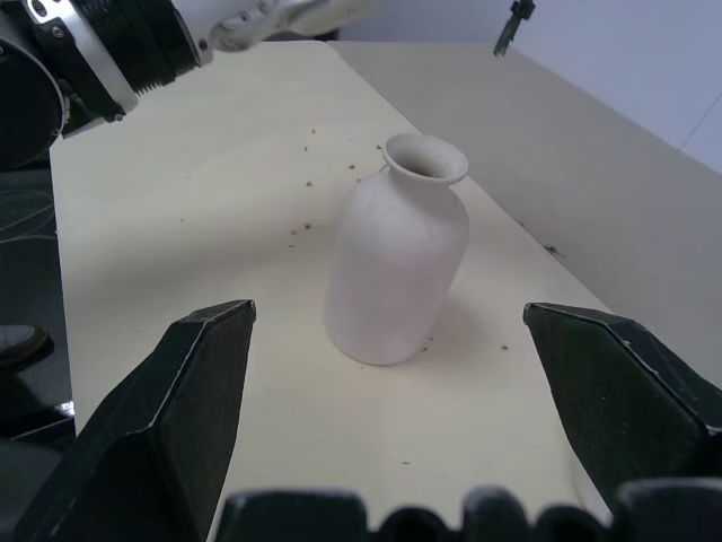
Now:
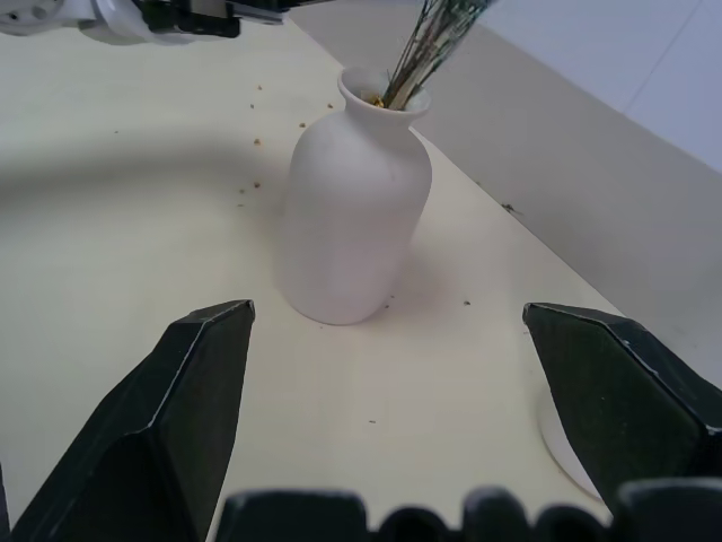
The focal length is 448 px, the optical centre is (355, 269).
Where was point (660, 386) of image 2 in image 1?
on the gripper
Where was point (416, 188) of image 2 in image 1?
[454, 244]
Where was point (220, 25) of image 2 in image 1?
moved
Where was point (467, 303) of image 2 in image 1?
[505, 347]
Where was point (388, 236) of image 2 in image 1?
[426, 288]
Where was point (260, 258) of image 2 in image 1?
[307, 297]
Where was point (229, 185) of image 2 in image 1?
[282, 227]
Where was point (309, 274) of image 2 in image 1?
[352, 319]
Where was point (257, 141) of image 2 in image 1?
[309, 183]
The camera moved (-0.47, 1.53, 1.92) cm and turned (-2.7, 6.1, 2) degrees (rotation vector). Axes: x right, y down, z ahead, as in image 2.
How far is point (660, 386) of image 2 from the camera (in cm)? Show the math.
Same point in image 1: it moves with the camera, so can't triangulate
Depth ~ 6.3 cm
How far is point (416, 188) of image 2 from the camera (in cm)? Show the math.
Same point in image 1: (454, 244)
Lens distortion: small
Without the rotation = (454, 244) rotated by (2.7, -6.1, -2) degrees = (404, 221)
Parallax in y = 221 - 188 = 33 px
Pixels from centre = 221 - 269 = -48 px
Depth = (focal length * move down - pixels from centre * move ahead) / parallax = (448 * 1.53 - (-48) * 1.92) / 33 = (685.44 - (-92.16)) / 33 = 777.6 / 33 = 23.6 cm
